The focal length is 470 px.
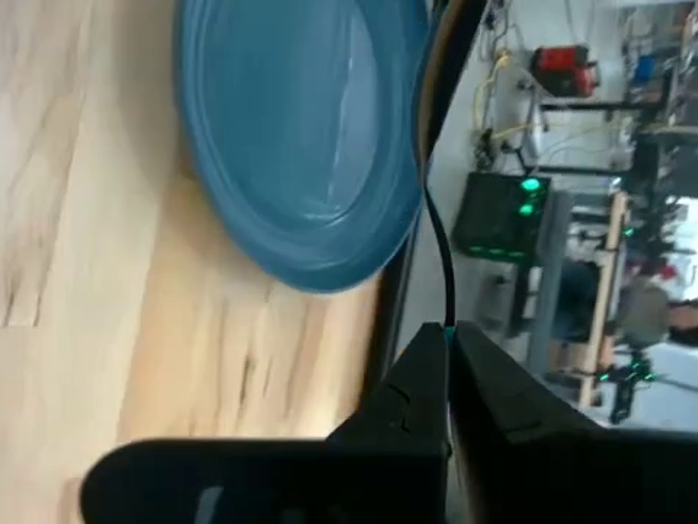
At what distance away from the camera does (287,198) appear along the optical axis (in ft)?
1.00

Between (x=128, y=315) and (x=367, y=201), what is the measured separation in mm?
198

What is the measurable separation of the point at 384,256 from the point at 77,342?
0.21 m

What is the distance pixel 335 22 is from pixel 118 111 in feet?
0.56

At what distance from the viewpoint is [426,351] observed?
8.8 cm

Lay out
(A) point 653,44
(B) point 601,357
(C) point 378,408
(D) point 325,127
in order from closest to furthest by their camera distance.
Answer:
(C) point 378,408
(D) point 325,127
(B) point 601,357
(A) point 653,44

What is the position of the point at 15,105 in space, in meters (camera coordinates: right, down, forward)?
(-0.119, -0.056, 0.179)

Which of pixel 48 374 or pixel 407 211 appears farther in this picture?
pixel 407 211

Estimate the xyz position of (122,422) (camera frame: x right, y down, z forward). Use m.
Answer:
(-0.107, 0.076, 0.233)

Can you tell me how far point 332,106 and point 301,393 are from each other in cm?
20.7

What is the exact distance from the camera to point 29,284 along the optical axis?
0.19 m

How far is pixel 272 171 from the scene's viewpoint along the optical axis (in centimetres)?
29.1

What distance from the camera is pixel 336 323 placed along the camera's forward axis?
0.38 meters

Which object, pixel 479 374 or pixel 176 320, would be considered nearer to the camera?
pixel 479 374

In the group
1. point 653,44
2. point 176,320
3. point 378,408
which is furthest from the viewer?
point 653,44

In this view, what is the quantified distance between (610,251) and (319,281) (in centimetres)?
206.1

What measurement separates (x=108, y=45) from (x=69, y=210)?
70mm

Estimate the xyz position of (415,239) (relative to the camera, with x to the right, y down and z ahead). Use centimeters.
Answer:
(6.3, -2.1, 43.9)

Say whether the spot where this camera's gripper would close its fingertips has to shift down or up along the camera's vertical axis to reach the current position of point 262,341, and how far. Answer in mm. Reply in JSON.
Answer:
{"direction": "down", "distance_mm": 32}

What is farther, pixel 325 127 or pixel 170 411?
pixel 325 127

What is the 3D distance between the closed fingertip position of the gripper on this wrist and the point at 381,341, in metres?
0.33

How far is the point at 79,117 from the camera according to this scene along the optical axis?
7.80 inches

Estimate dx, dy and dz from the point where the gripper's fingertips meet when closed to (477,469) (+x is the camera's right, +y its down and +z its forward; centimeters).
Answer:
(0.0, 1.3, -3.7)

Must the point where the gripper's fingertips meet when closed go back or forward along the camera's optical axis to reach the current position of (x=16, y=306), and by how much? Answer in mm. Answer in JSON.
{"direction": "forward", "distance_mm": 81}

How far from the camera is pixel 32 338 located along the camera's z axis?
195mm

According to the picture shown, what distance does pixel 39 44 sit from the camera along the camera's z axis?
18.3 centimetres

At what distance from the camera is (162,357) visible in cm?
24.6
